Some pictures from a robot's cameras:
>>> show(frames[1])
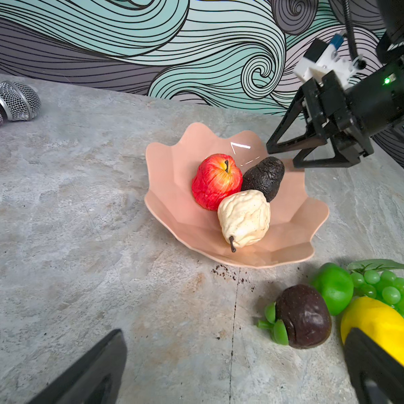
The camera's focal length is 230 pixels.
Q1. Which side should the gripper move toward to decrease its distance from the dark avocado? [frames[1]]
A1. Right.

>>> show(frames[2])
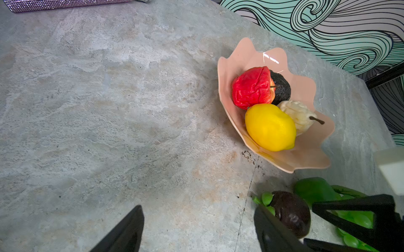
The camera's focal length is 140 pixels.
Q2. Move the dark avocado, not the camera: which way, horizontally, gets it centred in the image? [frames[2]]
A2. Left.

